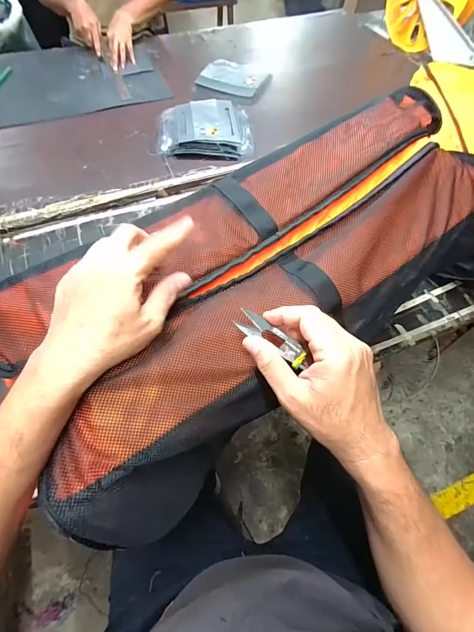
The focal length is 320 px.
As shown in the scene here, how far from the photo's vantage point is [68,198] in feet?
2.655

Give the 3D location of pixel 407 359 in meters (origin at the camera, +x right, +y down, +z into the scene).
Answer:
(0.732, 0.189, 1.379)

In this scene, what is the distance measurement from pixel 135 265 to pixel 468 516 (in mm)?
1443

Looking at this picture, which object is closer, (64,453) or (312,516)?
(64,453)

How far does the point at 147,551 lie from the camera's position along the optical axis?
496mm

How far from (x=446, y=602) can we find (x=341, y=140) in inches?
20.70

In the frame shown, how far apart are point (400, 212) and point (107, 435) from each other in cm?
41.4

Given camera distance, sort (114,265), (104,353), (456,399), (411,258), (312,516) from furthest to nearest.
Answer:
(456,399), (312,516), (411,258), (114,265), (104,353)

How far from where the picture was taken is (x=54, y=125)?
98.0cm

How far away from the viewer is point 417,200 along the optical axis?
0.411 meters

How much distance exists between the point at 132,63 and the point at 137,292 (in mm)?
1293

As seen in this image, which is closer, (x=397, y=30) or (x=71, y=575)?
(x=71, y=575)

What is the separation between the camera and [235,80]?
1.134 meters

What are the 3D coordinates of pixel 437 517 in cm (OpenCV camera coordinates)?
(18.0, 18.2, 28.9)

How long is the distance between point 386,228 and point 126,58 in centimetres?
126.2

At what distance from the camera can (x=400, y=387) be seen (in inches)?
53.06

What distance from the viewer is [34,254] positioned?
75.2 cm

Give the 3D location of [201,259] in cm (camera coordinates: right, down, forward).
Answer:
(-4.1, -6.4, 36.5)

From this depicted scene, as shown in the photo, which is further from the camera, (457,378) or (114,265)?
(457,378)

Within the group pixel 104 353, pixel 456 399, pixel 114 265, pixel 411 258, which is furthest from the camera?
pixel 456 399

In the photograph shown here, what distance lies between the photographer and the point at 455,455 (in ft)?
4.006

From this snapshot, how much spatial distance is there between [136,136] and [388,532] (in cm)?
107.6

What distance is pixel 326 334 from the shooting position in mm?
265
